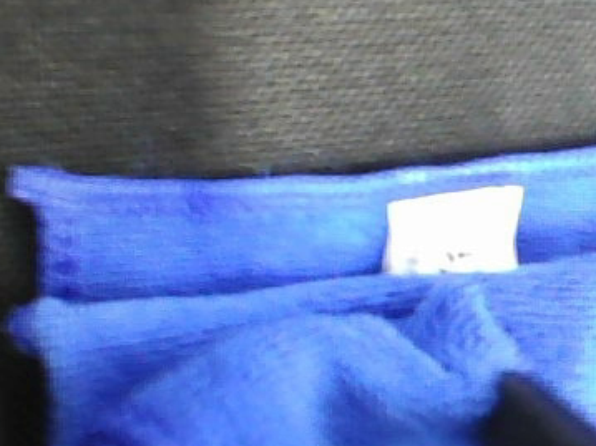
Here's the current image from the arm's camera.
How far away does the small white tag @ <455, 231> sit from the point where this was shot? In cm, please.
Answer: 13 cm, roughly.
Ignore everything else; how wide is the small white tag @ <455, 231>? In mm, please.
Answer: The small white tag @ <455, 231>: about 13 mm.
